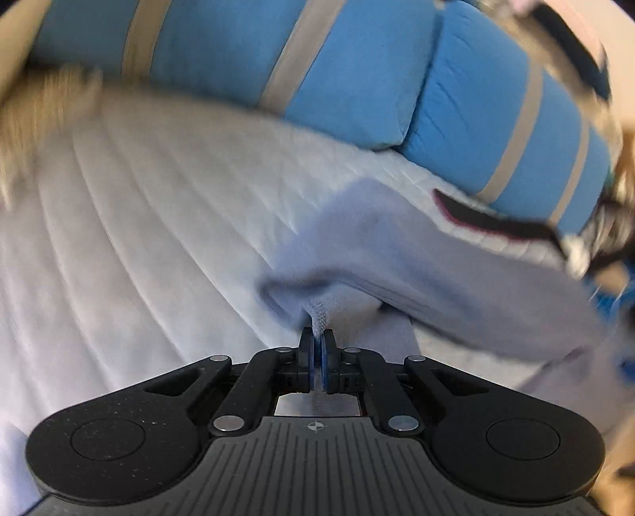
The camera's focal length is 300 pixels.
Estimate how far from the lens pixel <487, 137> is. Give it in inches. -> That's 15.9 in.
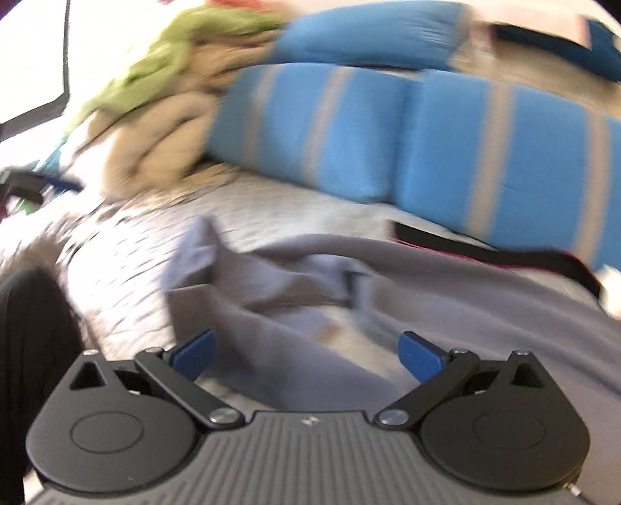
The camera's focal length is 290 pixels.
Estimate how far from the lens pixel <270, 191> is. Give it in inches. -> That's 28.0 in.
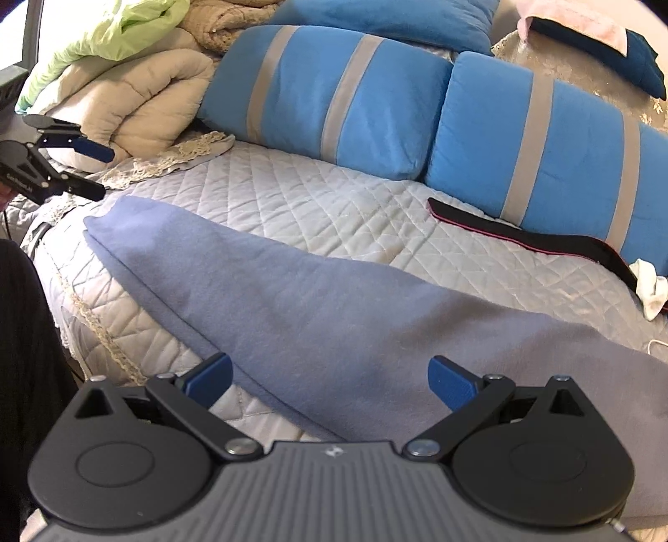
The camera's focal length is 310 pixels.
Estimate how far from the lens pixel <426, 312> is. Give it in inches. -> That's 9.3 in.
